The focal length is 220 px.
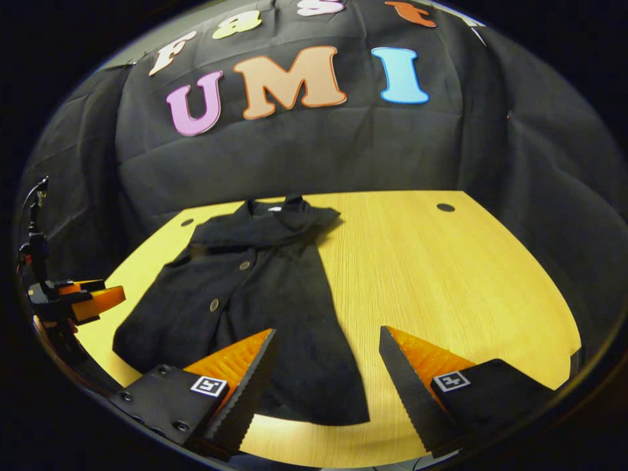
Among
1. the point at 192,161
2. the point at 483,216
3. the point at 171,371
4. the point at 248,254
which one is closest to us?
the point at 171,371

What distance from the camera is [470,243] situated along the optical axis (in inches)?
13.13

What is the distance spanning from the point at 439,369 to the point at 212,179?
0.91 meters

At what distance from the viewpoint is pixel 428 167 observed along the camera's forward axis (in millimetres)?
634

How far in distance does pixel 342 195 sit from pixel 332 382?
1.914ft

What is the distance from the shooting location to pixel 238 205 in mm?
713

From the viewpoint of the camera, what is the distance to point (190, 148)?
703 mm

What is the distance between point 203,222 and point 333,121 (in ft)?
1.77

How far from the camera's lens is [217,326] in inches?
8.62

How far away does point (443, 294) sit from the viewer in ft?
0.80

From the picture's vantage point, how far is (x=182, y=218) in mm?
665

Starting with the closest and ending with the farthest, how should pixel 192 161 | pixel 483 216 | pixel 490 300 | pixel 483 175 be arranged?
pixel 490 300, pixel 483 216, pixel 483 175, pixel 192 161

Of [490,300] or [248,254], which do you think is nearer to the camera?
[490,300]

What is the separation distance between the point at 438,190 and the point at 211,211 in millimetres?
804

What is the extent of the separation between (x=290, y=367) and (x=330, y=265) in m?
0.19

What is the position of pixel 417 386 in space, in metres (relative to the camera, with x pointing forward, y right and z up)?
(0.063, 0.045, -0.073)

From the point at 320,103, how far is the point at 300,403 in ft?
2.60

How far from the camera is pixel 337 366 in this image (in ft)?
0.57

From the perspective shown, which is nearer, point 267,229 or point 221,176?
point 267,229

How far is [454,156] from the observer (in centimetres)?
59.4

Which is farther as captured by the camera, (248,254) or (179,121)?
(179,121)

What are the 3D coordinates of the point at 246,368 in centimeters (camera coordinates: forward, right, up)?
(8.2, -3.4, -7.2)

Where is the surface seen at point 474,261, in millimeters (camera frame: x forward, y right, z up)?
(288, 270, -43)
